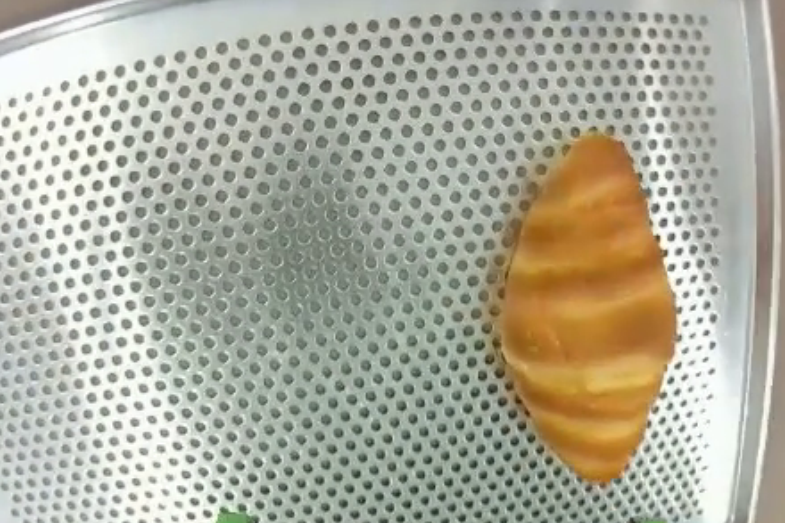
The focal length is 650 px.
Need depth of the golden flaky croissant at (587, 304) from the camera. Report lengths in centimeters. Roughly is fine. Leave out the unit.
23
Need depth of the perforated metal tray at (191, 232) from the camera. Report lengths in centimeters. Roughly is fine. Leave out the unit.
23
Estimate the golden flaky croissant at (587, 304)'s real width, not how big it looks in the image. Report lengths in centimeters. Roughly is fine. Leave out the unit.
7
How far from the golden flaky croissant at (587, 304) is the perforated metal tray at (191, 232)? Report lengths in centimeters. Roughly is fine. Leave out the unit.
15
